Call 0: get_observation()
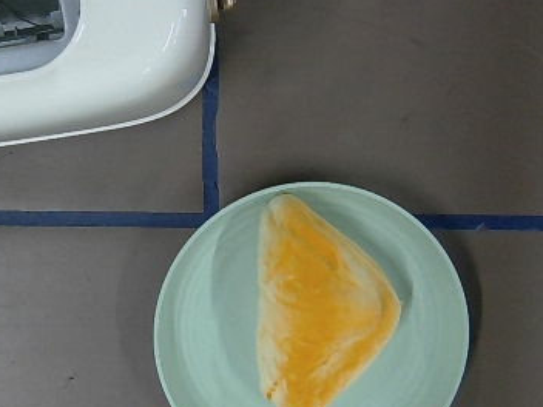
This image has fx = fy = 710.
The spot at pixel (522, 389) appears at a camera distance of 48.8 centimetres.
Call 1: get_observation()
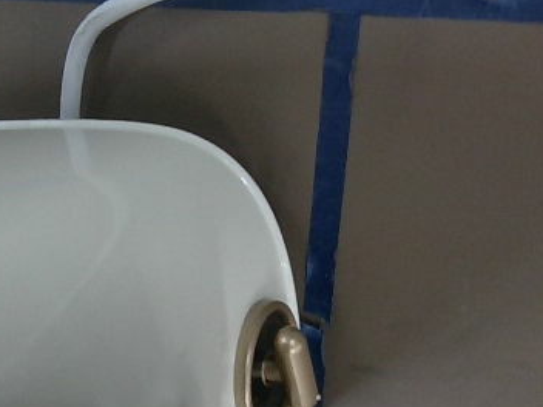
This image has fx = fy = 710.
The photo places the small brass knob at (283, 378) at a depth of 19.8 centimetres.
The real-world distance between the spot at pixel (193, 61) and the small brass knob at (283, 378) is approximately 10.6 centimetres.
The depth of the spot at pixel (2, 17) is 26.0 centimetres.
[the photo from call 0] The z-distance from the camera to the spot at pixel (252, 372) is 47.0 centimetres.
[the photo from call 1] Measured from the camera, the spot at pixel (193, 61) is 23.4 centimetres away.
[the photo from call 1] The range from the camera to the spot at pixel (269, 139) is 23.2 centimetres.
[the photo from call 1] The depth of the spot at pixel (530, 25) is 19.4 centimetres.
